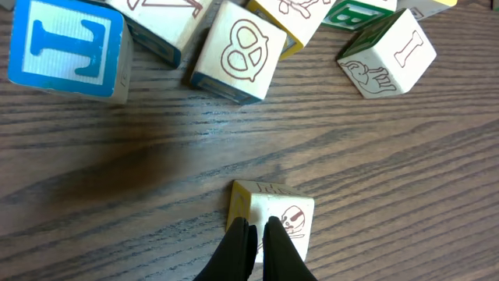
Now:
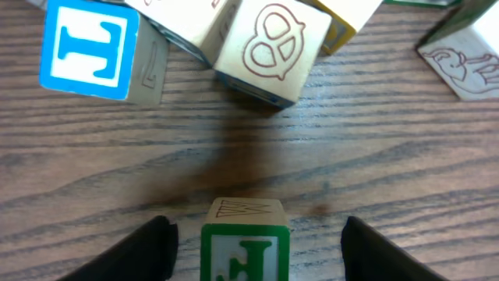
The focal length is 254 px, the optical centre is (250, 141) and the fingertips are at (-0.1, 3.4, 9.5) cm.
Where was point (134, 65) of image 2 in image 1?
[118, 65]
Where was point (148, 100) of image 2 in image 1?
[121, 98]
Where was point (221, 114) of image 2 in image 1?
[188, 110]
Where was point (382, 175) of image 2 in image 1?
[317, 156]
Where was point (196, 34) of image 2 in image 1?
[179, 39]
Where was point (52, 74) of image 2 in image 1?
[24, 70]
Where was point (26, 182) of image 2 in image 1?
out of view
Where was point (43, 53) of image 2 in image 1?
[11, 46]
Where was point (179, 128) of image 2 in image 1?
[148, 124]
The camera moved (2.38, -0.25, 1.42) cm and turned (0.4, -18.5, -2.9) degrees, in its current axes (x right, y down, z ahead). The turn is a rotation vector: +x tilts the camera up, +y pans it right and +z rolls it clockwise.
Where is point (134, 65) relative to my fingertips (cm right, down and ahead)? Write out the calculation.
In image 1: (118, 65)
Lens distortion: small
Without the rotation = (118, 65) rotated by (-0.4, 18.5, 2.9) degrees = (213, 70)
Parallax in x = 213 - 134 = 79 px
Pixels from centre = 213 - 250 = -37 px
Depth = (focal length × move right - pixels from centre × move ahead) / parallax = (254 × 2.38 - (-37) × 1.42) / 79 = (604.52 - (-52.54)) / 79 = 657.06 / 79 = 8.3 cm
Right of the camera = (x - centre x) × depth / focal length = (134 - 250) × 8.3 / 254 = -3.8 cm
Down from the camera = (y - centre y) × depth / focal length = (65 - 141) × 8.3 / 254 = -2.5 cm
From the fingertips = (right, down, depth) - fingertips = (-3.8, -2.5, 8.3) - (-0.1, 3.4, 9.5) = (-3.7, -5.9, -1.2) cm
Would the fingertips close on that exact spot? no
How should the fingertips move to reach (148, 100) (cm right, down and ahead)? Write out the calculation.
In image 1: (121, 98)
Lens distortion: small
Without the rotation = (121, 98) rotated by (-0.4, 18.5, 2.9) degrees = (214, 100)
Parallax in x = 214 - 148 = 66 px
Pixels from centre = 214 - 250 = -36 px
Depth = (focal length × move right - pixels from centre × move ahead) / parallax = (254 × 2.38 - (-36) × 1.42) / 66 = (604.52 - (-51.12)) / 66 = 655.64 / 66 = 9.9 cm
Right of the camera = (x - centre x) × depth / focal length = (148 - 250) × 9.9 / 254 = -4.0 cm
Down from the camera = (y - centre y) × depth / focal length = (100 - 141) × 9.9 / 254 = -1.6 cm
From the fingertips = (right, down, depth) - fingertips = (-4.0, -1.6, 9.9) - (-0.1, 3.4, 9.5) = (-3.9, -5.0, 0.4) cm
Would the fingertips close on that exact spot? no
